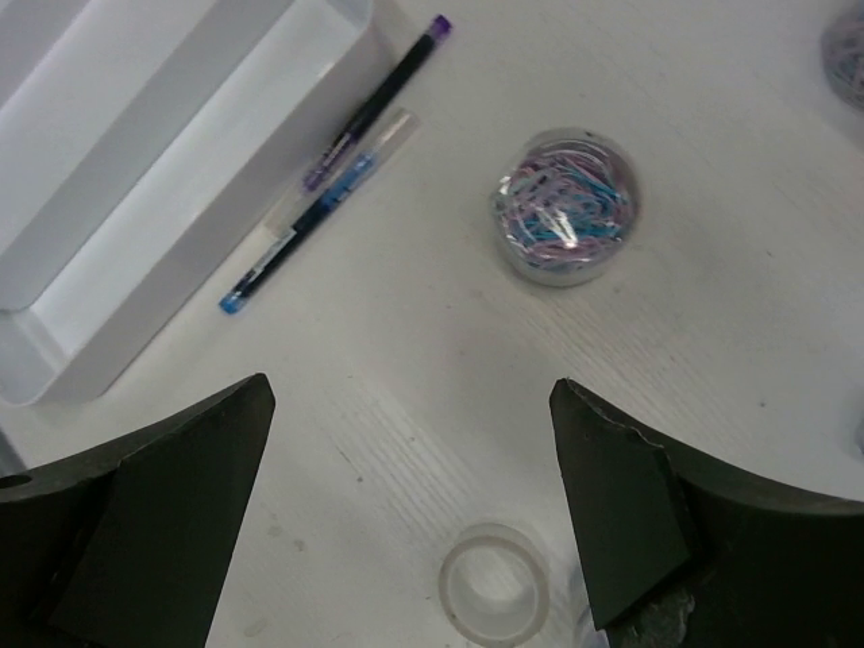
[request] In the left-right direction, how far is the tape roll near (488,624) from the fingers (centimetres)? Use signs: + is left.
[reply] -3.3
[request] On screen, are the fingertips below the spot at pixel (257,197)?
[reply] yes
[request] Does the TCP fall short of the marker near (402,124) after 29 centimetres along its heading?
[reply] no
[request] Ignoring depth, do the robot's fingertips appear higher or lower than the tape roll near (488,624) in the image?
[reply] higher
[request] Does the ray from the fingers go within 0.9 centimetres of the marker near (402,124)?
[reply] no
